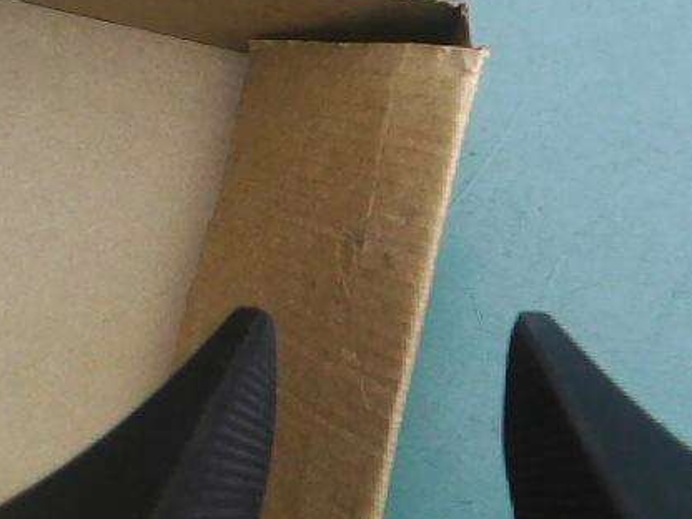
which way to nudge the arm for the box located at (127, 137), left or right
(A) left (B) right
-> (A) left
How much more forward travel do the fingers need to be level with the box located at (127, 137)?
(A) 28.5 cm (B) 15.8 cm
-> (B) 15.8 cm
